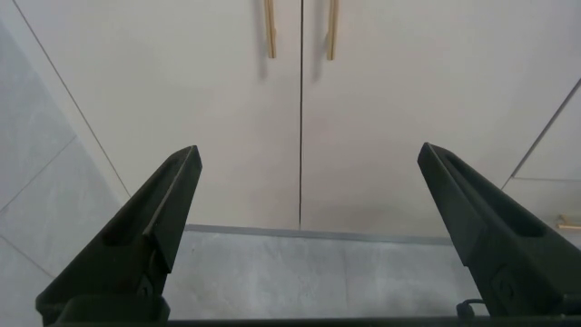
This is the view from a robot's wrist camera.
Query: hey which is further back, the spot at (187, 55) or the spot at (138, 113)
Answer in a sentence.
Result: The spot at (138, 113) sits farther back.
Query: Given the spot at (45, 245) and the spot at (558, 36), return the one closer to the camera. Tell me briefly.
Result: The spot at (558, 36), it seems.
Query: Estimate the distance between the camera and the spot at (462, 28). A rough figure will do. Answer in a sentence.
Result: I'd estimate 0.33 m.
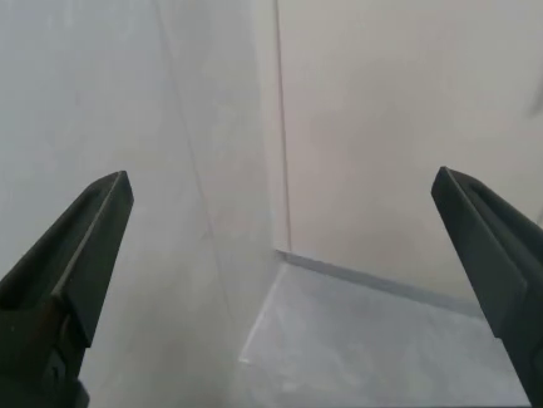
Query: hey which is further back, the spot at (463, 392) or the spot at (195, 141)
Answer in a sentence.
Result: The spot at (463, 392) sits farther back.
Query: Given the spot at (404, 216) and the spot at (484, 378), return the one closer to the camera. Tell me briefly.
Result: The spot at (404, 216), it seems.
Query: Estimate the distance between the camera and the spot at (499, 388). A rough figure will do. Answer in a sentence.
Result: I'd estimate 0.73 m.
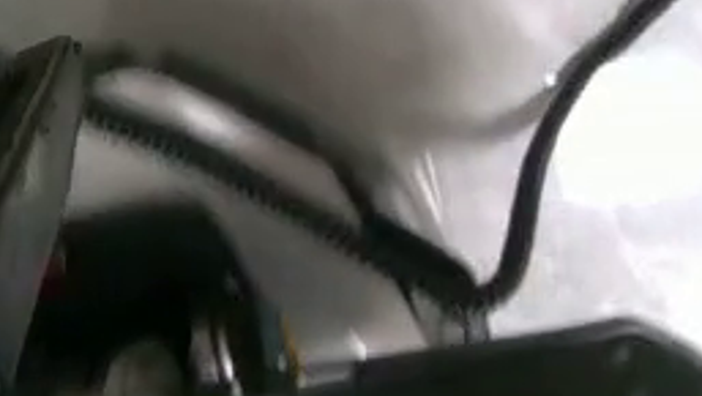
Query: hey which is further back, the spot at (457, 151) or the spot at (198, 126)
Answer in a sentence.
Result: The spot at (457, 151) sits farther back.
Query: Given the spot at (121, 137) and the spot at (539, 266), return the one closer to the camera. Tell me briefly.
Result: The spot at (121, 137), it seems.
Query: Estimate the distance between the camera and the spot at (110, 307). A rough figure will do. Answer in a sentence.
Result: I'd estimate 0.67 m.
